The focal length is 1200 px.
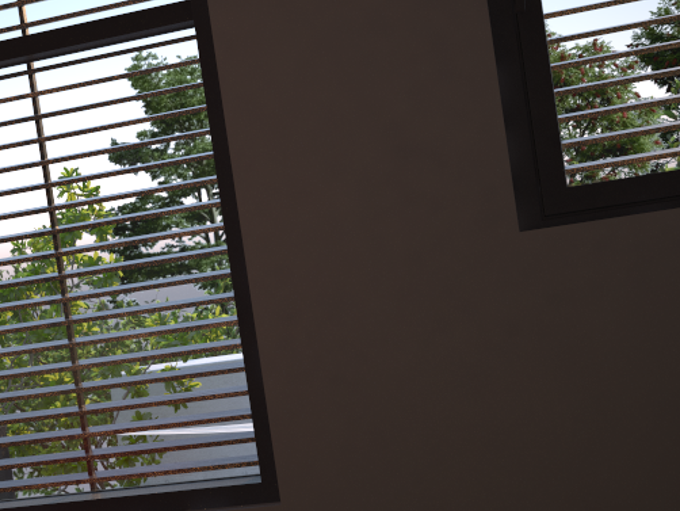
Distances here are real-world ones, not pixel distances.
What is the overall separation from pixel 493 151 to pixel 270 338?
2.54 ft

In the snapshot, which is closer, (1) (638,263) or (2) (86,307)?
(1) (638,263)

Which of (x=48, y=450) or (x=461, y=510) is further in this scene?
(x=48, y=450)

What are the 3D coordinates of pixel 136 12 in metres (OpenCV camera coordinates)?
(-0.59, -0.70, 3.47)

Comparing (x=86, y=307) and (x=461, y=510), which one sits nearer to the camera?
(x=461, y=510)

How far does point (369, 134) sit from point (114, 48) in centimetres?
85

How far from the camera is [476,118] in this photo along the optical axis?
10.5 feet

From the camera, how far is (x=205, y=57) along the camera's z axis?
11.1ft

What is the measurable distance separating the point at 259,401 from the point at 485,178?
870 millimetres

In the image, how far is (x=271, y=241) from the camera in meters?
3.30

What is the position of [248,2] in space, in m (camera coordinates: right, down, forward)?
(-0.25, -0.69, 3.30)

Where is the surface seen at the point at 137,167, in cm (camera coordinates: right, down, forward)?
(-60, -26, 354)

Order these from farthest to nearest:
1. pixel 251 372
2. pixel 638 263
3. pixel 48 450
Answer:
pixel 48 450 > pixel 251 372 > pixel 638 263

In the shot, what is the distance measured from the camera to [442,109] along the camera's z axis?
3221mm

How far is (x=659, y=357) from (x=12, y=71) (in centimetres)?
203

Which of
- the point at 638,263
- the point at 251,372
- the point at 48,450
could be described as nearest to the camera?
the point at 638,263

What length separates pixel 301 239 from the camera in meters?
3.28

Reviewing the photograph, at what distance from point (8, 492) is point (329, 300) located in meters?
1.22

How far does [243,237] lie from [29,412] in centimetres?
92

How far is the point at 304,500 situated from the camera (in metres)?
3.29

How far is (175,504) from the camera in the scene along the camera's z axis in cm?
340

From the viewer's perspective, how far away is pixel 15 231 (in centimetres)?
361

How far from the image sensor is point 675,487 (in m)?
3.13
